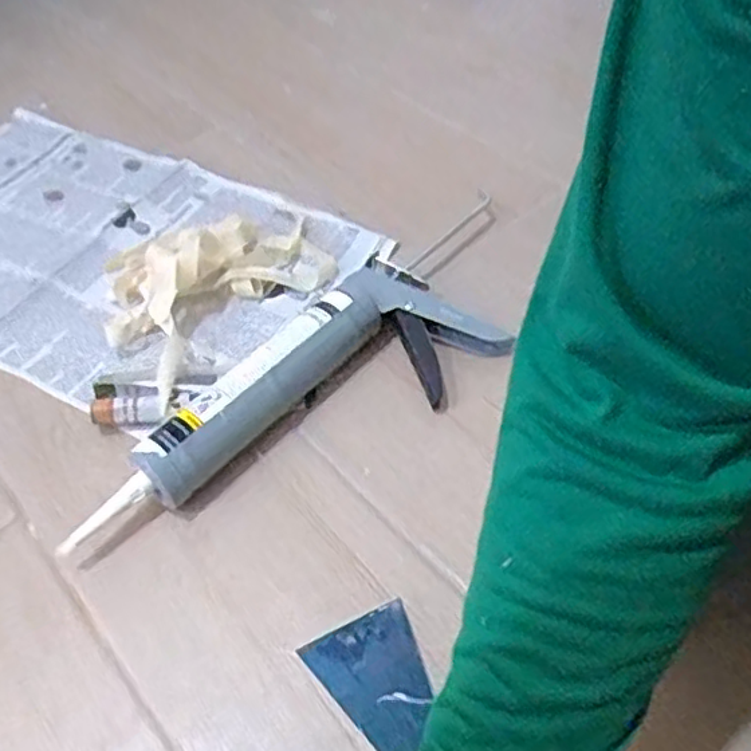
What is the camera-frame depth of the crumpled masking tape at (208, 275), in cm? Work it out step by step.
Edges: (158, 412), (337, 265)
True span parallel to the image plane ≈ 20.9 cm
Apparent span = sqrt((337 - 158)^2 + (412 - 265)^2) = 232 px
Focal length ≈ 770 px
Distance = focal length * true span / apparent span = 770 * 20.9 / 232 = 69.4 cm
